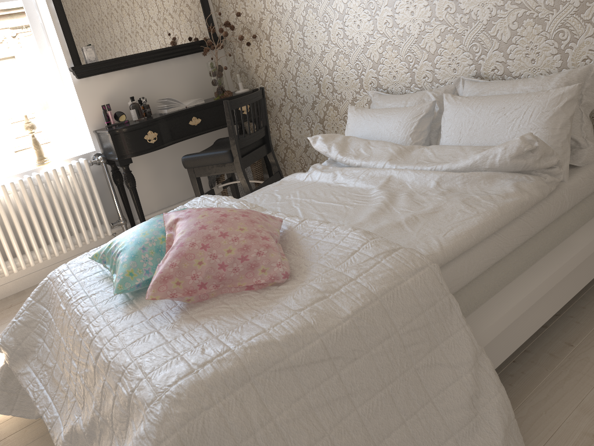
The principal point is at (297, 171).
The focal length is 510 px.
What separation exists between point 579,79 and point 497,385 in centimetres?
118

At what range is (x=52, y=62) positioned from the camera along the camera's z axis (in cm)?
342

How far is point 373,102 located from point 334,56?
476mm

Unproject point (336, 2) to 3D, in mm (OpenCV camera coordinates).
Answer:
(212, -916, 2771)

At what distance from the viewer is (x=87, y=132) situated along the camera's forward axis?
3.39 meters

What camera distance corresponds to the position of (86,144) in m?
3.54

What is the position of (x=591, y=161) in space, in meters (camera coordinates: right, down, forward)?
(1.02, -0.03, 1.78)

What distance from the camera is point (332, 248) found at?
4.41 feet

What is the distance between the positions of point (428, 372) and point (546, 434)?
426mm

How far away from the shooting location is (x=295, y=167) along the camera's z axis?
3.63m

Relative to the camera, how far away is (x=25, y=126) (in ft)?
10.5

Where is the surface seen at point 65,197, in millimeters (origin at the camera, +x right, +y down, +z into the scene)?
(-1424, 158, 3144)

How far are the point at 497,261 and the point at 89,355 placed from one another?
1119 mm

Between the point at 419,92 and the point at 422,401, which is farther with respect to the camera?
the point at 419,92

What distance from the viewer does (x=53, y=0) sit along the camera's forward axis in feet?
10.4

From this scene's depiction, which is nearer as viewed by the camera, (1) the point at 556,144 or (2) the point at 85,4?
(1) the point at 556,144

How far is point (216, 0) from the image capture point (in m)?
3.74

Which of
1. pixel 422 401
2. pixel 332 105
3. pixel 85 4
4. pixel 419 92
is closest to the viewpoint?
pixel 422 401

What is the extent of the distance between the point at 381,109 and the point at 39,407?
1.75 metres

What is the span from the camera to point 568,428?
127 centimetres

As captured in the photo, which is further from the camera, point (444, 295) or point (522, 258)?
point (522, 258)

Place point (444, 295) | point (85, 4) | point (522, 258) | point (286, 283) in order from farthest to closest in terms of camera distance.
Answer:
point (85, 4), point (522, 258), point (286, 283), point (444, 295)

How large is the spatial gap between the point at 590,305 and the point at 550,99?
0.71 metres
